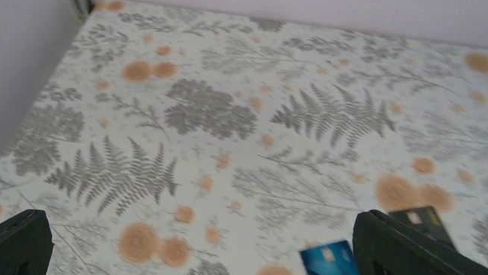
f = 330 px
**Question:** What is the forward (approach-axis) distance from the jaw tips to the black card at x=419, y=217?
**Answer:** 7.8 inches

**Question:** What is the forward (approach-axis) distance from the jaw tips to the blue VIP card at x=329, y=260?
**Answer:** 6.4 inches

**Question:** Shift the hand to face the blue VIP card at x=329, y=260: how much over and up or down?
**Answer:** 5.1 inches to the right; 8.0 inches down

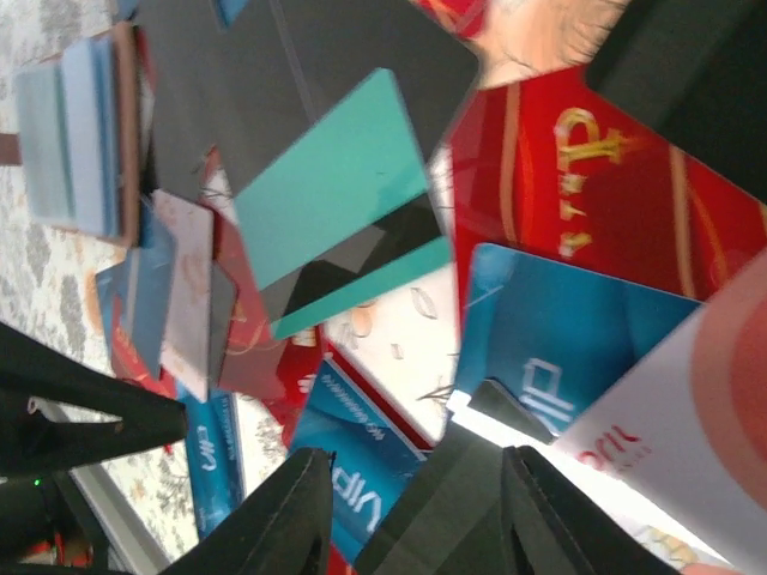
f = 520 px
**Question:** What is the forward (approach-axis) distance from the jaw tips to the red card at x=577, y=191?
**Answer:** 1.2 inches

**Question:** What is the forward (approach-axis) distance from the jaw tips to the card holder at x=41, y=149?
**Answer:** 9.3 inches

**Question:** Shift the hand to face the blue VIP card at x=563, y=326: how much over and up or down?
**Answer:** 1.1 inches to the right; 0.8 inches up

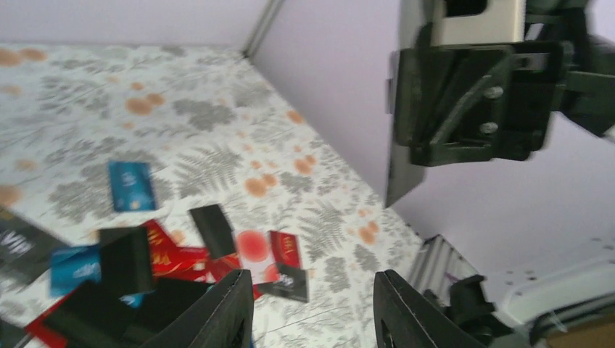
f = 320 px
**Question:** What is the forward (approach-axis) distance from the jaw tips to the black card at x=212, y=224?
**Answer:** 12.2 inches

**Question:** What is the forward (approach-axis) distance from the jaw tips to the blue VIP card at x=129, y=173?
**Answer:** 12.6 inches

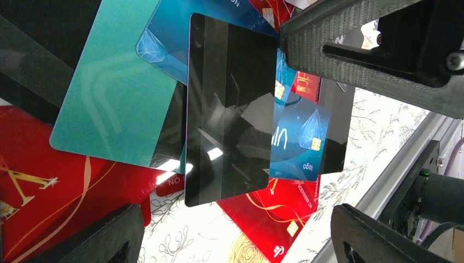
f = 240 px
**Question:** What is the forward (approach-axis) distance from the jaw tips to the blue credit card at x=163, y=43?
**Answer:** 1.1 inches

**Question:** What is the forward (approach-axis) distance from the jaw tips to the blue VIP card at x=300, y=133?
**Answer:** 2.7 inches

